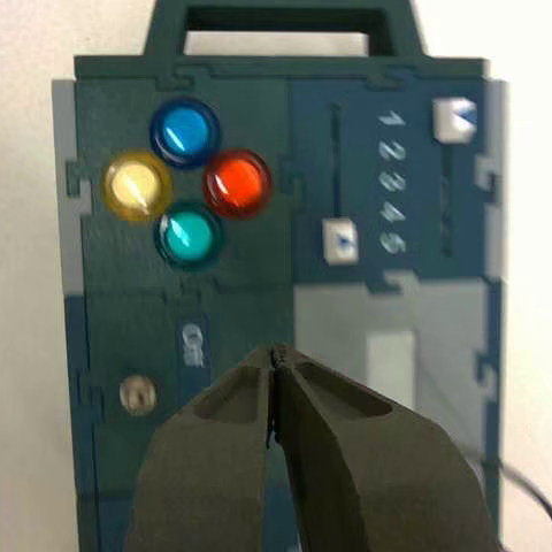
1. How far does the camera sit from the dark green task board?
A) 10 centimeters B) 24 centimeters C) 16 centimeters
B)
